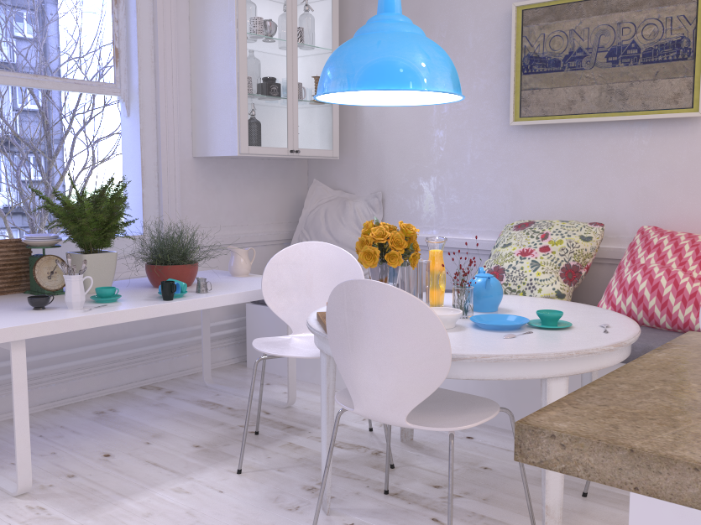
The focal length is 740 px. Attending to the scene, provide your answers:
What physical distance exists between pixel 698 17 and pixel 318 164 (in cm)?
245

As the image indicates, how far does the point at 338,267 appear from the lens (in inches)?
127

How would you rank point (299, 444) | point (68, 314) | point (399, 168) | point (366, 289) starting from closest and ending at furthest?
point (366, 289), point (68, 314), point (299, 444), point (399, 168)

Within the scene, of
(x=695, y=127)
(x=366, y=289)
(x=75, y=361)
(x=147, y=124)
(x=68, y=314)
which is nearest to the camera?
(x=366, y=289)

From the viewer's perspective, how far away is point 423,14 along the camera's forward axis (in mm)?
4286

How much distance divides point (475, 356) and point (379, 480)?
0.93m

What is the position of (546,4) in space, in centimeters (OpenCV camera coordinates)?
(99, -130, 373)

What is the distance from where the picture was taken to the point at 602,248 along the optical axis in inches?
145

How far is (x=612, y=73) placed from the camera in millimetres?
3539

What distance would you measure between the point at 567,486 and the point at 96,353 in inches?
96.5

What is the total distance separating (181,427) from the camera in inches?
133

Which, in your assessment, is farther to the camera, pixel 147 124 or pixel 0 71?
pixel 147 124

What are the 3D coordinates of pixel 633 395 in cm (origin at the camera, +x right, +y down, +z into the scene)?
(36, 17, 93)

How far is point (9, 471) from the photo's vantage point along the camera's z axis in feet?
9.43

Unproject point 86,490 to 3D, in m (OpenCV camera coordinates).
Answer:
(-0.95, 0.82, 2.70)

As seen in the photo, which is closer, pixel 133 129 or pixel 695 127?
pixel 695 127

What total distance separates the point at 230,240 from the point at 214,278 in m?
0.79

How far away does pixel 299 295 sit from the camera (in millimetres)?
3225

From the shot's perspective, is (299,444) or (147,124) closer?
(299,444)

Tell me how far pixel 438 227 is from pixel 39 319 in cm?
237

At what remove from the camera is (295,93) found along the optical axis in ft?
14.1

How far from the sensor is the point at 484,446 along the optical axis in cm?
310

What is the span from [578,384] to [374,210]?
1926mm
